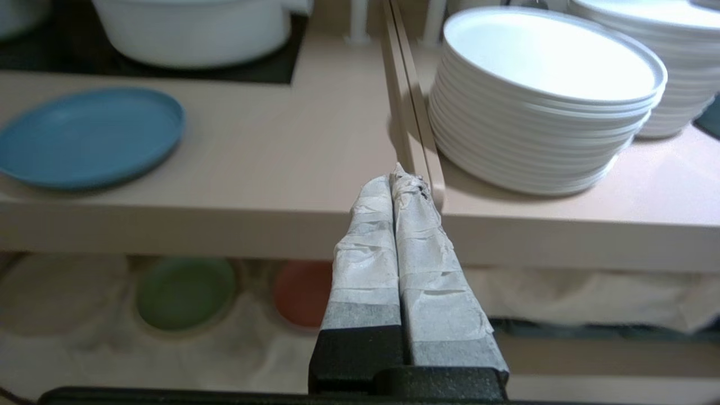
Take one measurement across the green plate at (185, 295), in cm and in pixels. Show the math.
Physical size ≈ 19.9 cm
Endpoints: (136, 295), (234, 295)
Size in pixels = 234 - 136 = 98 px
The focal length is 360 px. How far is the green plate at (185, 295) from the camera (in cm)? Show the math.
Depth = focal length × physical size / size in pixels = 360 × 19.9 / 98 = 73.1 cm
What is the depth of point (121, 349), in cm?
68.6
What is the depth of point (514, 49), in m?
0.393
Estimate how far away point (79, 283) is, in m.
0.758
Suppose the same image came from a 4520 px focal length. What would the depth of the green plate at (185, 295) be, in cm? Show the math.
Depth = focal length × physical size / size in pixels = 4520 × 19.9 / 98 = 917.8 cm
